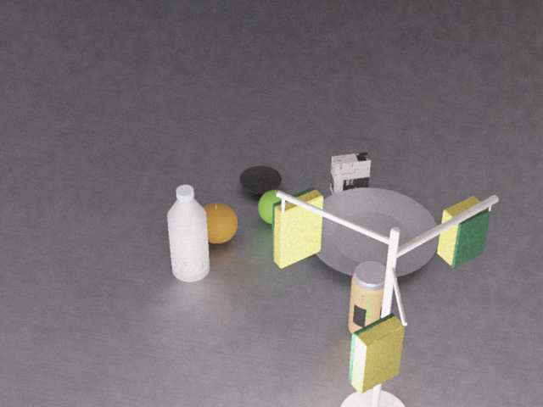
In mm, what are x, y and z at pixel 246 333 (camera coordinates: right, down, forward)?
(-44, 227, 1733)

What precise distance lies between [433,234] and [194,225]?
1.693 feet

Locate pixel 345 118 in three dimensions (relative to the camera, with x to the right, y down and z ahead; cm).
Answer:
(16.4, -18.8, 219.4)

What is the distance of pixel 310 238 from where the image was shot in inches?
57.40

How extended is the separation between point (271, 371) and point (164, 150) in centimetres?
63.4

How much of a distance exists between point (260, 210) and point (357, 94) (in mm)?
484

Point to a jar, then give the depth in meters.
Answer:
(366,294), 1.639 meters

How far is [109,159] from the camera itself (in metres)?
2.087

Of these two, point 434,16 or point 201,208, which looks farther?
point 434,16

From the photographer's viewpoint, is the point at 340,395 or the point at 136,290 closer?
the point at 340,395

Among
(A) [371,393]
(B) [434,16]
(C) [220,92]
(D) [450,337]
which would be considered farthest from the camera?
(B) [434,16]

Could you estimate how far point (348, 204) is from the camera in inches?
77.39

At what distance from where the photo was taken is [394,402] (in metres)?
1.607

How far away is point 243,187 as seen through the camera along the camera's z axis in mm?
1993

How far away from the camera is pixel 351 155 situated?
1.963 m

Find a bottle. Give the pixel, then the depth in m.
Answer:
(188, 236), 1.749 m

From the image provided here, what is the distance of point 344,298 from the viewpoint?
1.794 meters

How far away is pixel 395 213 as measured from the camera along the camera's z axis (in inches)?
76.88

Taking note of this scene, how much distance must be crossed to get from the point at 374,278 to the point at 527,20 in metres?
1.139
